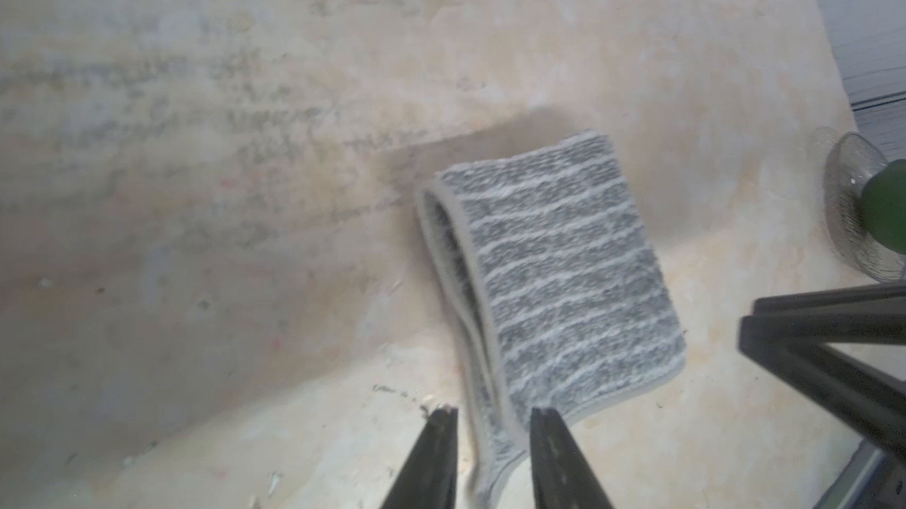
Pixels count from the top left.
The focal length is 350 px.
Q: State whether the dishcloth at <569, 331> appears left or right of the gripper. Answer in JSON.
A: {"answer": "right"}
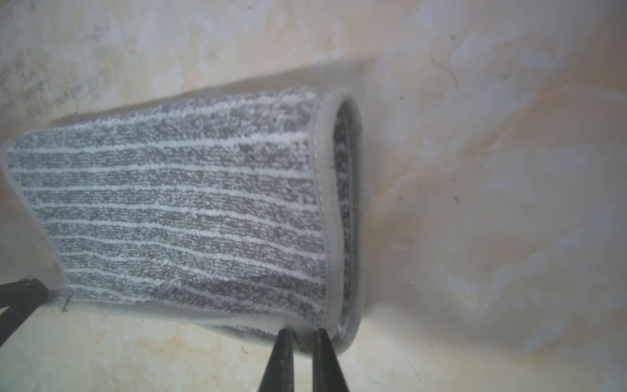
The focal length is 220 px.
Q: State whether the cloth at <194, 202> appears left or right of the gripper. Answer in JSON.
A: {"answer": "left"}
